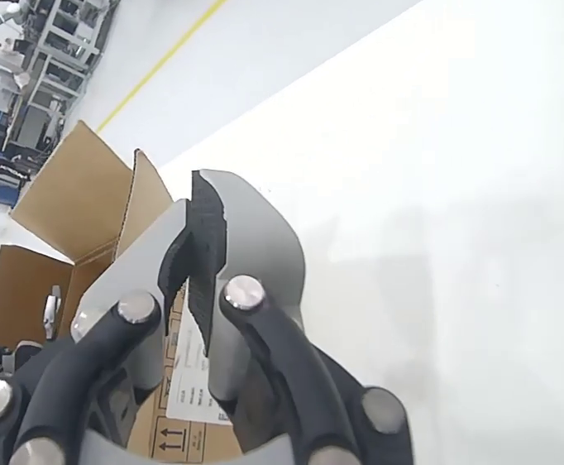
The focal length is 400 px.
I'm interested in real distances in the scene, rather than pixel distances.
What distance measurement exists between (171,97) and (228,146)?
2.163 metres

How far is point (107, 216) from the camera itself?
39.4 centimetres

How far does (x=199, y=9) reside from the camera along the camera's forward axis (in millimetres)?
2606

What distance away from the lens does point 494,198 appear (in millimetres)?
328

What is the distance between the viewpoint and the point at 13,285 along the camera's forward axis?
1.501 ft

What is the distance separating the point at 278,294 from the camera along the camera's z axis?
9.9 centimetres

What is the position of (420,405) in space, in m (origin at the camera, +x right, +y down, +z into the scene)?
(0.102, 0.129, 0.329)

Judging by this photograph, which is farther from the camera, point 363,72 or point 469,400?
point 363,72

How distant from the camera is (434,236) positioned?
355 millimetres

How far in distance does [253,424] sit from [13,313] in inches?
19.66

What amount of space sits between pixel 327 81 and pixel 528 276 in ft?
1.022

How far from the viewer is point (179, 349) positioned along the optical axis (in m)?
0.325

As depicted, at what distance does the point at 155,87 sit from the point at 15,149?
9.560 ft

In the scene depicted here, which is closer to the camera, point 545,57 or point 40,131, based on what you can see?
point 545,57

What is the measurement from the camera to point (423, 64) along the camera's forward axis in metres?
0.401

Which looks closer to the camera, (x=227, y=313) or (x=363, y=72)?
(x=227, y=313)

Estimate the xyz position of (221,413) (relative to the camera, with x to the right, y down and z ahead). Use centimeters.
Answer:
(-5.3, 15.3, 34.2)
